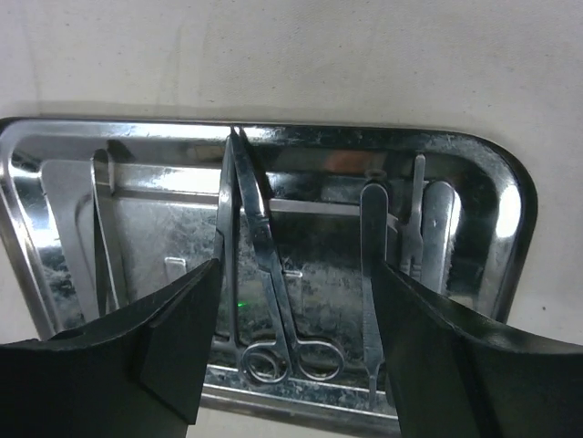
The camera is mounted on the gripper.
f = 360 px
The scissors at [288, 347] lies roughly 6.4 cm from the fingertips.
The steel tray at [314, 168] appears at a camera distance of 14.8 cm.
